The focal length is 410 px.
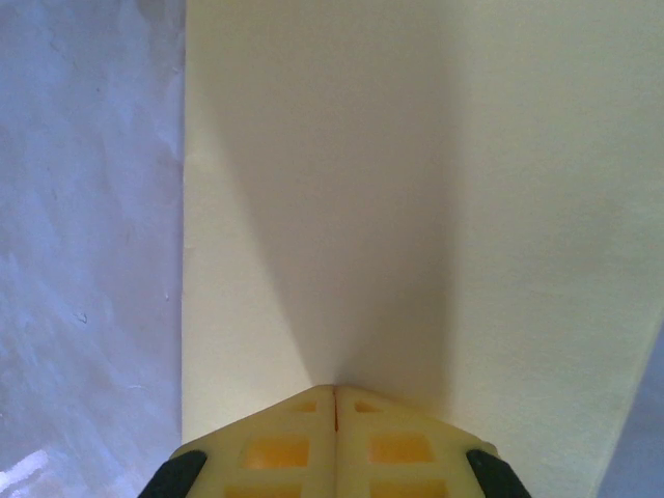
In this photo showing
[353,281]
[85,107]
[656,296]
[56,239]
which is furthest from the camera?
[56,239]

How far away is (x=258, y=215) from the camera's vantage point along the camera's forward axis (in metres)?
0.09

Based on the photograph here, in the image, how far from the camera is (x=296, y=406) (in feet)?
0.26

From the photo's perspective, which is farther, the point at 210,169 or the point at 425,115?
the point at 210,169

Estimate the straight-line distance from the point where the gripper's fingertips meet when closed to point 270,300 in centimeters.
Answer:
2.9

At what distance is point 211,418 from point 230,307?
3.8cm

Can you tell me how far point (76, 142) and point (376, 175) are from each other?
3.80 inches

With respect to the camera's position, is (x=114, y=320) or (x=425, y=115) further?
(x=114, y=320)

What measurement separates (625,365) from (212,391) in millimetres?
97

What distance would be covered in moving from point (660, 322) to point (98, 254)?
0.460 feet

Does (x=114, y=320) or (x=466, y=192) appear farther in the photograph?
(x=114, y=320)

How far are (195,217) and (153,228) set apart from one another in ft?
0.06

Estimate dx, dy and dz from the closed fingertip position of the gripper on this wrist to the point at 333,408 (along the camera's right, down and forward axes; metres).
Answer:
(0.000, -0.006, -0.015)

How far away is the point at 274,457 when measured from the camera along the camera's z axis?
73 mm

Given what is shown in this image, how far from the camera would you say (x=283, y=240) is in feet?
0.30

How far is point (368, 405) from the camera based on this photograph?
8.0 cm

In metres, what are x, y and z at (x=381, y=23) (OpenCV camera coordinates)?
(0.009, -0.040, 0.071)

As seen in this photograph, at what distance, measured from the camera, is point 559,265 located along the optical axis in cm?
6.5

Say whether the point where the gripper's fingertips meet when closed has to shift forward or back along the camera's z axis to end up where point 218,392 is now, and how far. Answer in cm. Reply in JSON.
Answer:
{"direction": "forward", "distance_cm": 2.0}

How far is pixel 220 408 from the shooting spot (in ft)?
0.38

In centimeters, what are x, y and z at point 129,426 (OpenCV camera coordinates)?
(-7.1, 6.1, 14.1)

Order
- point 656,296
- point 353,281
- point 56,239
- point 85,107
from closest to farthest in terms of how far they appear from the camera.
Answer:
point 656,296 → point 353,281 → point 85,107 → point 56,239

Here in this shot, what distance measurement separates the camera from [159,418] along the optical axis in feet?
0.43

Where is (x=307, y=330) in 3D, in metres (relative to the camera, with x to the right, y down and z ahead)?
(-0.006, 0.018, 0.093)

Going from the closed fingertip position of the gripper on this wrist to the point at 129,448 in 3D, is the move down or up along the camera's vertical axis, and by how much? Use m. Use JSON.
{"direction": "down", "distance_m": 0.034}

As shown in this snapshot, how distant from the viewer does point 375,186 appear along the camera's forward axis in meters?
0.08

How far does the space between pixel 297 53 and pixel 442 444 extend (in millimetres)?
76
